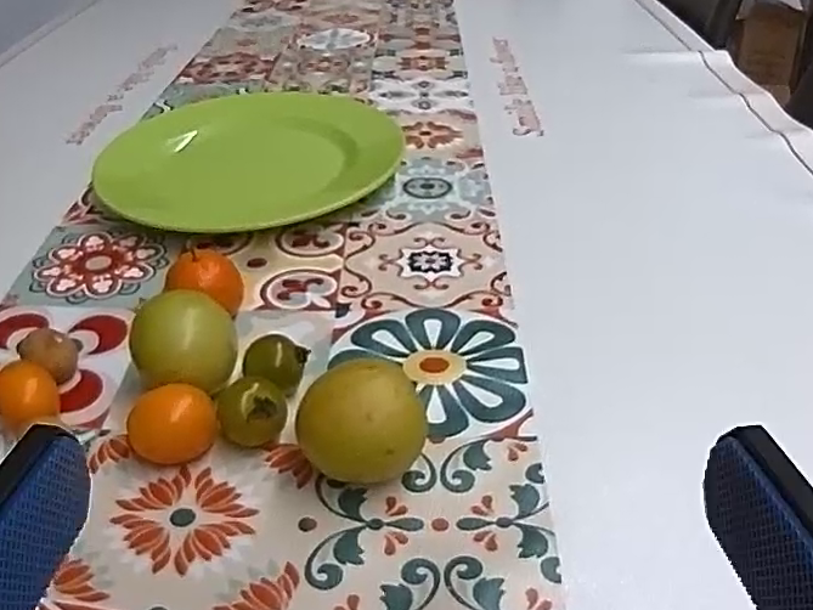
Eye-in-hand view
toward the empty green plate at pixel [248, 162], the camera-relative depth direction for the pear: farther
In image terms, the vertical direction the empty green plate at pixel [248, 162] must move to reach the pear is down.
